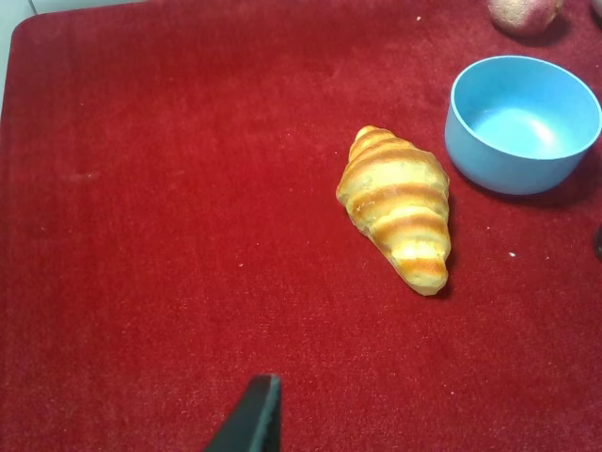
Query: Which side of the blue bowl seen at (522, 123) would you tap to send it toward the middle of the picture, left or right?
Result: right
Query: If the robot turned its wrist camera as little as possible so that the croissant just slipped out of view, would it turn right or left?
Result: left
Query: If the photo were rotated a quarter turn clockwise, would the blue bowl seen at (522, 123) end up nearer the bottom or top?
Result: bottom
Query: Drag the croissant horizontally toward the nearest side edge of the frame. Which of its sides is at the back, right or left?
Result: left
